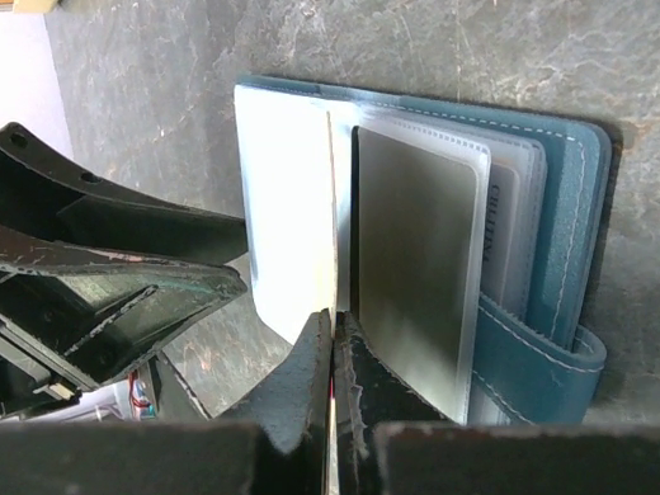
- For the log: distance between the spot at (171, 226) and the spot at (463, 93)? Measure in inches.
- approx 6.2 in
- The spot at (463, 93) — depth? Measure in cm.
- Roughly 13.0 cm.
